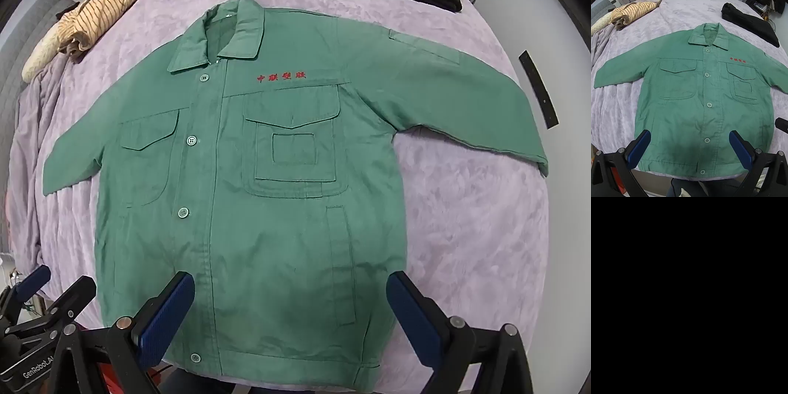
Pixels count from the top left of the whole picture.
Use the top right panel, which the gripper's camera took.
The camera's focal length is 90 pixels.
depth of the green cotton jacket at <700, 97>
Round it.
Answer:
~28 centimetres
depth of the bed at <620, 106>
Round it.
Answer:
~29 centimetres
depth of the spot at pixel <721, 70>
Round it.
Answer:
~31 centimetres
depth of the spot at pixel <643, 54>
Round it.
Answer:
~34 centimetres
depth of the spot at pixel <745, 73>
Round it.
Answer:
~31 centimetres
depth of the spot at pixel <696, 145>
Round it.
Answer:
~25 centimetres
